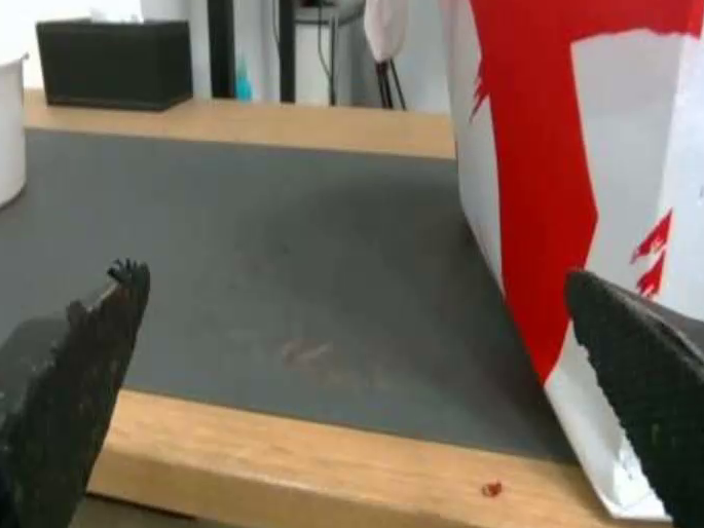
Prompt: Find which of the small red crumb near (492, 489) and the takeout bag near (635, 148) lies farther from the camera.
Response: small red crumb

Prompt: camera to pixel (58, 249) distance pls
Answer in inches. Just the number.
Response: 14.5

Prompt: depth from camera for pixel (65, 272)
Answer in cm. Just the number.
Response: 34.0

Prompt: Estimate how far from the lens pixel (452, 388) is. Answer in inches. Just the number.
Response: 10.7

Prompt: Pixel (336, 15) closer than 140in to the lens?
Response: yep

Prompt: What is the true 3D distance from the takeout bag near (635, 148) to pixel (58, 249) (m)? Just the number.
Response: 0.375

